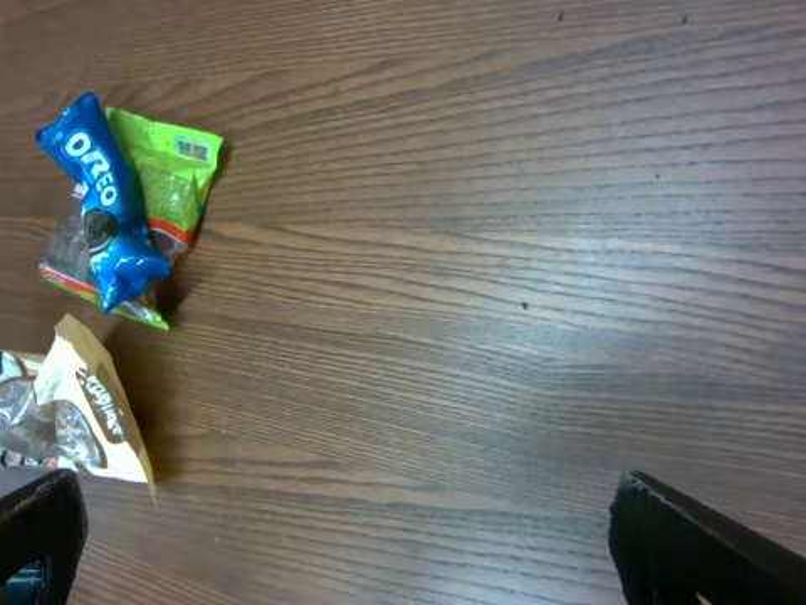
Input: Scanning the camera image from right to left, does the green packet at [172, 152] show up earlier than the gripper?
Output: no
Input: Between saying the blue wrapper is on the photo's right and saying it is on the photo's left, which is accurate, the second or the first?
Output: the second
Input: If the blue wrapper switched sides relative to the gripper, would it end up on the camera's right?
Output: yes
